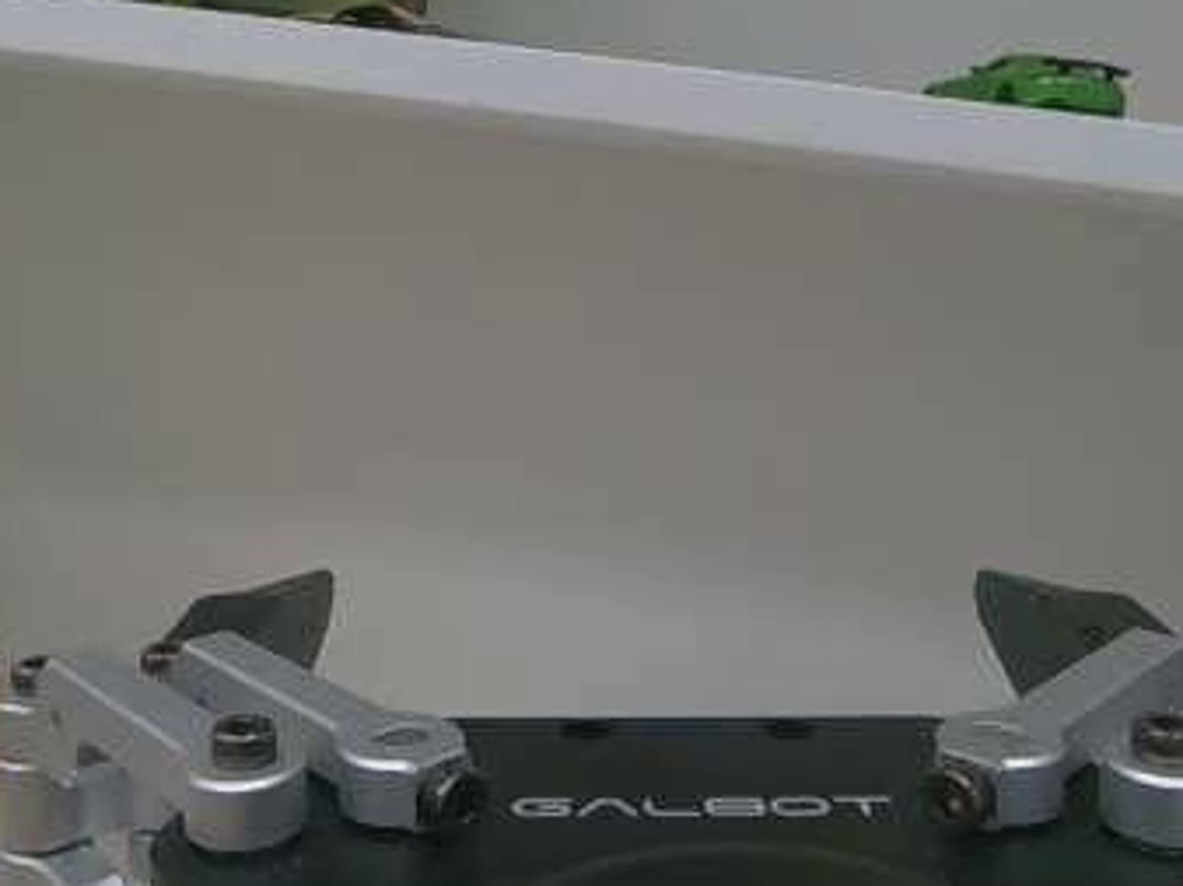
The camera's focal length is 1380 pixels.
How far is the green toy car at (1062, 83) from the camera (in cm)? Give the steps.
Physical size: about 5.1 cm
Edge pixels: (965, 73), (1129, 91)
Size in the image = sqrt((1129 - 965)^2 + (91 - 73)^2) = 165 px
Distance from the camera = focal length * physical size / size in the image = 1380 * 5.1 / 165 = 42.7 cm
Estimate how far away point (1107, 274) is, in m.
0.585
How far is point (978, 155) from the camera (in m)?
0.357
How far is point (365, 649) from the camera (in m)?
0.638
